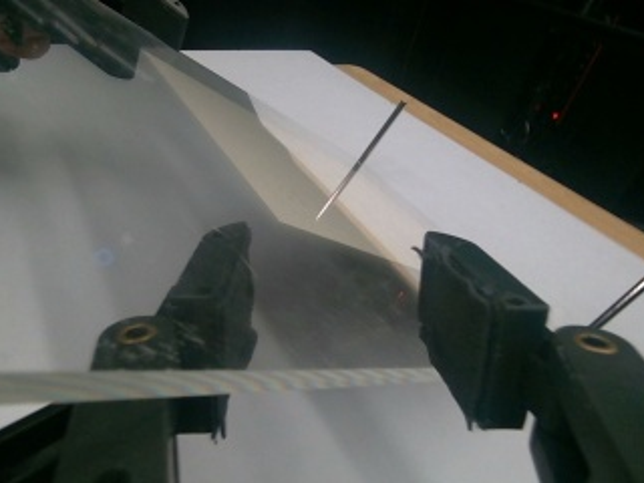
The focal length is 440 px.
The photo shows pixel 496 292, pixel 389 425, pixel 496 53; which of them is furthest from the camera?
pixel 496 53

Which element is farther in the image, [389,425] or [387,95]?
[387,95]

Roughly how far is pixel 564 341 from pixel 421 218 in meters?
0.297

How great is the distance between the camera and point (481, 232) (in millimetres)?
363

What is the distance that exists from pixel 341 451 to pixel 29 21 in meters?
0.247

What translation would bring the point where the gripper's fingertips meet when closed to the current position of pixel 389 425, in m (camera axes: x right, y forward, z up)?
(0.030, 0.097, -0.081)

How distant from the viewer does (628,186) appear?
1551 mm

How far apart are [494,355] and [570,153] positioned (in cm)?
195.5

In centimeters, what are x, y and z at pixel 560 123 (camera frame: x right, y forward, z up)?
(94.6, 179.8, 46.9)

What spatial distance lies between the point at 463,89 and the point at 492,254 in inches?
60.12

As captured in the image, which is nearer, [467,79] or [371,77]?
[371,77]

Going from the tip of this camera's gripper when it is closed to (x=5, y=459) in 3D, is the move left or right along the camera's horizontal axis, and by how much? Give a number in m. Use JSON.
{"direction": "left", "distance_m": 0.041}

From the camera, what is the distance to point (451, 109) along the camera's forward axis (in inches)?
68.47

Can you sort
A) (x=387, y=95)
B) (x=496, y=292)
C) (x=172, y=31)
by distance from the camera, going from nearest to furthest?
1. (x=496, y=292)
2. (x=172, y=31)
3. (x=387, y=95)

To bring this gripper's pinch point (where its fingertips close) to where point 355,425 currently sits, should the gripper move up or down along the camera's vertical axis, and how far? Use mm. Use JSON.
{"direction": "down", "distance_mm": 80}

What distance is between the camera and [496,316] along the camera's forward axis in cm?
7.2

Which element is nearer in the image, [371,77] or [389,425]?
[389,425]

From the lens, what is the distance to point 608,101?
1.622 metres

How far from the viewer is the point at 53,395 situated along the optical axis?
0.055 m

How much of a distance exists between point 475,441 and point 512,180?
30.9 centimetres

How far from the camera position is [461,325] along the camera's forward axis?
8.1 cm

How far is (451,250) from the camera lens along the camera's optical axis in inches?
3.60

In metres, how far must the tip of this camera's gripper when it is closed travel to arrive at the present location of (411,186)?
0.302

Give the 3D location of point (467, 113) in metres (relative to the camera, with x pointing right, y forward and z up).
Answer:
(0.567, 1.749, 0.500)

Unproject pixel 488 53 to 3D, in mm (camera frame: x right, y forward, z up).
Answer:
(597, 1615, 680)

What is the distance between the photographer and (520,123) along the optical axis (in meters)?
1.774
